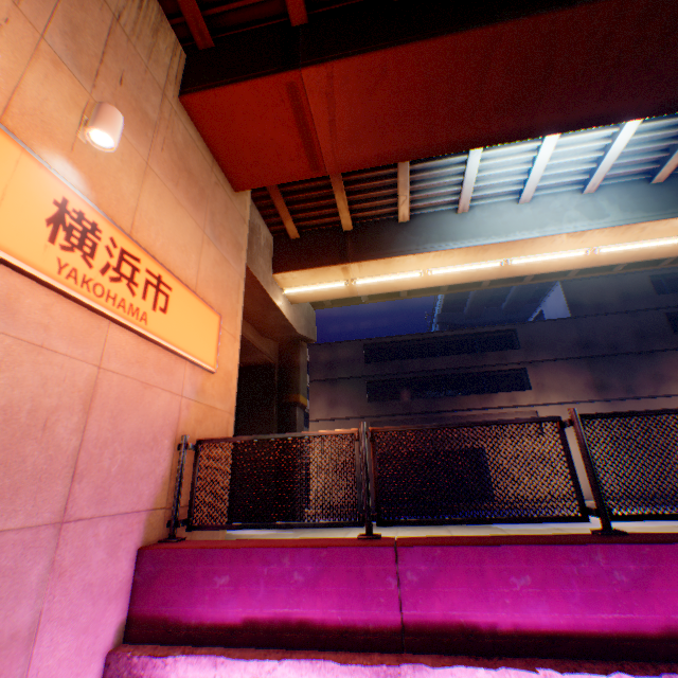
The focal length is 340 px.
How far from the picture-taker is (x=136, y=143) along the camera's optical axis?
181 inches

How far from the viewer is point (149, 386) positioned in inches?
172

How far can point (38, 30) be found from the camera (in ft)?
11.1

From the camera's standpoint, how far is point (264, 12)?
237 inches

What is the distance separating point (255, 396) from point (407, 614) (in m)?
11.6

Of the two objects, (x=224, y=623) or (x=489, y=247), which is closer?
(x=224, y=623)

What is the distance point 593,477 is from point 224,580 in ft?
13.7

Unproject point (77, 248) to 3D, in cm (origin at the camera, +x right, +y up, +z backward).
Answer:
(-265, 92, -344)

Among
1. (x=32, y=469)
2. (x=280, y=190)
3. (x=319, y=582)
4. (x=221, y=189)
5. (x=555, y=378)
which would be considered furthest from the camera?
(x=555, y=378)

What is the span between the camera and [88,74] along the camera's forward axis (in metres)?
3.93

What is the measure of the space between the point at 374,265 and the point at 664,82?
687cm

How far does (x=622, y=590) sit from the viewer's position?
3.04 m

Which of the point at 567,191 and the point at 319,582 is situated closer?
the point at 319,582

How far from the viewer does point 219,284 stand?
6.52 meters

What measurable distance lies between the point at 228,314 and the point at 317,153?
370 centimetres

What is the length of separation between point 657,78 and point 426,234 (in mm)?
5444

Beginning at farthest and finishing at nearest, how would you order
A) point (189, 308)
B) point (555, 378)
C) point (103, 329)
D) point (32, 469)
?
point (555, 378)
point (189, 308)
point (103, 329)
point (32, 469)

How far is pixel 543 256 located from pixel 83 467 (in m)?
12.0

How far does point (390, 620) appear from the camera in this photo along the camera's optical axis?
326 centimetres

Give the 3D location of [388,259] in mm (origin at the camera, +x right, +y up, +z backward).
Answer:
(1494, 2426, -10281)

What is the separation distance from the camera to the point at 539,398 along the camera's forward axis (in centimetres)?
2281

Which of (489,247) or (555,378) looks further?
(555,378)

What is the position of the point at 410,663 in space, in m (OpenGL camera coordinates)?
(0.62, -2.84, -2.96)
